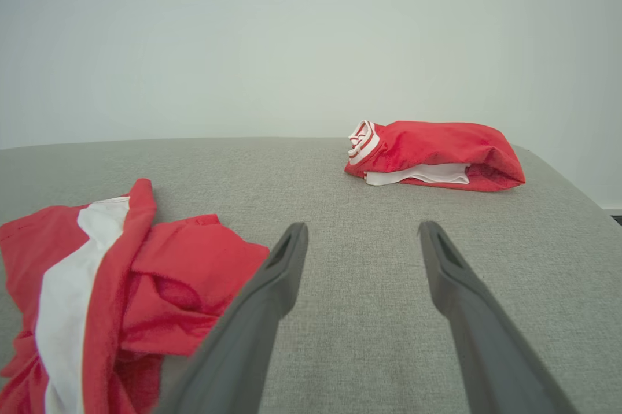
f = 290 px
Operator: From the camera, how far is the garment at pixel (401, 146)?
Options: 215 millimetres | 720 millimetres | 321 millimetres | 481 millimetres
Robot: 321 millimetres
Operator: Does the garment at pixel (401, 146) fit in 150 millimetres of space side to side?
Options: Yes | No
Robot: Yes
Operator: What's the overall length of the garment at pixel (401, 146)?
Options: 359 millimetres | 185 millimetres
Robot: 185 millimetres
